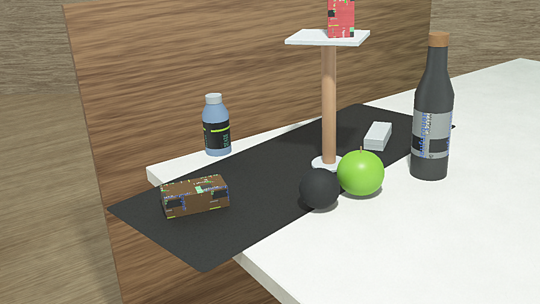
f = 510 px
Measured from the camera, the ball @ (319, 188) is 73.1 cm away.
The 3D distance between the block @ (377, 136) and the ball @ (319, 188) comes to 26.8 cm.
The depth of the bottle @ (216, 126) is 94.2 cm.
The z-distance from the camera to point (527, 96) is 119.6 cm.
